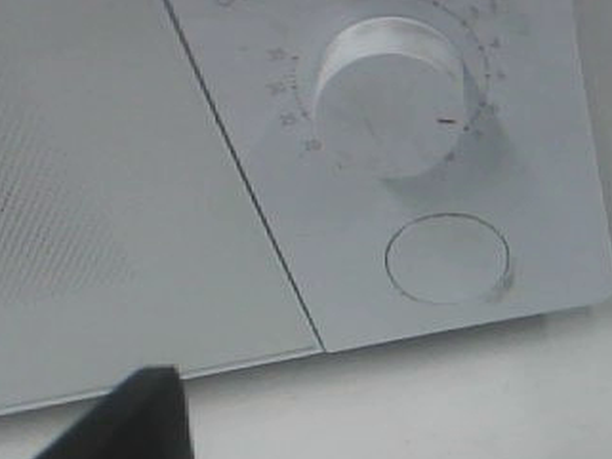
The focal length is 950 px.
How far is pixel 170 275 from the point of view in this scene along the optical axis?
0.290 metres

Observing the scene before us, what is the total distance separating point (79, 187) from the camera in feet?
0.893

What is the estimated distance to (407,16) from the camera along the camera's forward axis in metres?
0.224

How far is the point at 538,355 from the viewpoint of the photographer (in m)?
0.293

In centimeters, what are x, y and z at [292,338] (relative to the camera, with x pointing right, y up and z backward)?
(-0.4, -3.4, -30.0)

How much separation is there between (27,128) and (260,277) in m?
0.076

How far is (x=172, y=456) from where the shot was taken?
126 mm

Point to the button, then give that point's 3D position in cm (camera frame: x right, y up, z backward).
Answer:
[447, 261], at (4.1, -0.9, -27.2)

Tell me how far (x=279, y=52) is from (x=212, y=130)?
0.101 ft

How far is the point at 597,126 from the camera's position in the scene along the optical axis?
0.376 meters

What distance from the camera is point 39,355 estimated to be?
317 millimetres

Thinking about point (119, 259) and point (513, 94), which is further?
point (119, 259)

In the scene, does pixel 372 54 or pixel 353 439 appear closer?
pixel 372 54

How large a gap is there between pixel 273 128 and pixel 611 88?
202 millimetres

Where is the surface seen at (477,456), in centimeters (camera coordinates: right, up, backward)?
(4.9, -6.4, -27.1)

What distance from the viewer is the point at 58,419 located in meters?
0.099

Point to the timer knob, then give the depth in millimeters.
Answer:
(391,98), 221 millimeters

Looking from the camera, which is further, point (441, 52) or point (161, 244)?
point (161, 244)

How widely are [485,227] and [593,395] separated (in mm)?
61
